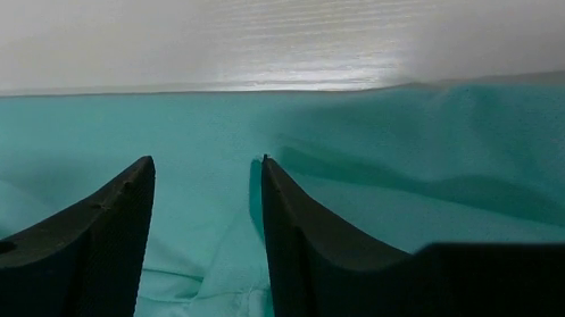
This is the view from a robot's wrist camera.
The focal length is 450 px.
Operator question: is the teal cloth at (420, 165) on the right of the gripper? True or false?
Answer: true
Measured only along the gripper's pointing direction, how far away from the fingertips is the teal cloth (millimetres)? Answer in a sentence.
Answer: In the pointing direction, the distance still to close between the jaws and the teal cloth is 7 millimetres.
